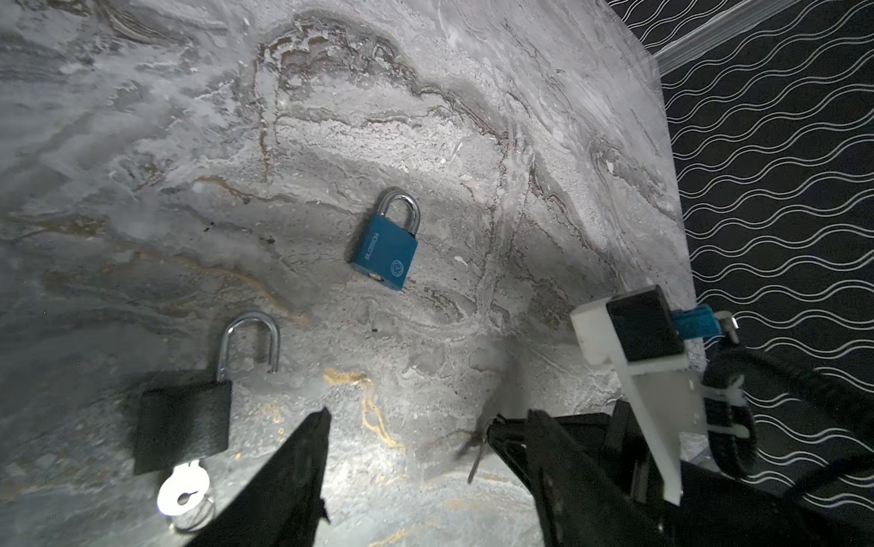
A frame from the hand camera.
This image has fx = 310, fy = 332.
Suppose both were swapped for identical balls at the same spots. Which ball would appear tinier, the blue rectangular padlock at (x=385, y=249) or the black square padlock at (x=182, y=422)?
the blue rectangular padlock
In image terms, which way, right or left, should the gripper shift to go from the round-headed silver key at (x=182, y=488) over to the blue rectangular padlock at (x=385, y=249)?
right
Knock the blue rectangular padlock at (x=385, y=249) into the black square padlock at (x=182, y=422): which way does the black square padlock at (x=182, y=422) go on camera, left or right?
left
